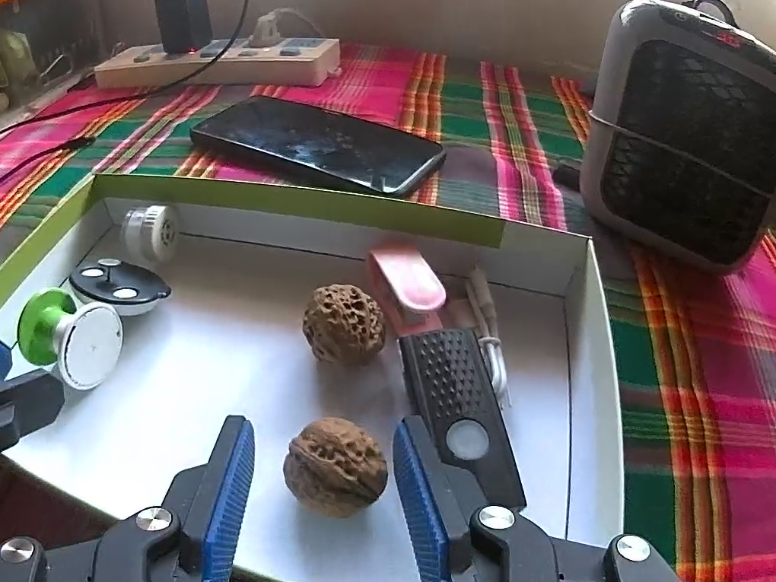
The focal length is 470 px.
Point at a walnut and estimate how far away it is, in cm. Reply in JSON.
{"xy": [332, 462], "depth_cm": 12.6}
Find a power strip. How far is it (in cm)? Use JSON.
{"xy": [294, 60], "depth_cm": 36.3}
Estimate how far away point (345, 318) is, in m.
0.159
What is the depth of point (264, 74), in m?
0.379
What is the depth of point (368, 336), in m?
0.160
